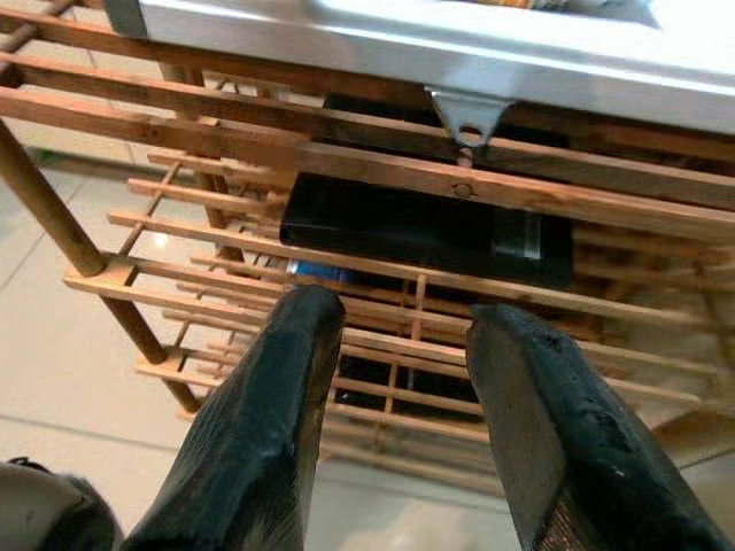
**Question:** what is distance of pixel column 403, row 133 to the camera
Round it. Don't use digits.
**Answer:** Twenty-four centimetres

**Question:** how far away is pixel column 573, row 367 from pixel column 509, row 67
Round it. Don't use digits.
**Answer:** Nineteen centimetres

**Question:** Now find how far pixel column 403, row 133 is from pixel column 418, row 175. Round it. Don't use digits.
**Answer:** Two centimetres

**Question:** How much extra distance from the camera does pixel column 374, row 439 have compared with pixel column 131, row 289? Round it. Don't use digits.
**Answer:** Thirty-four centimetres

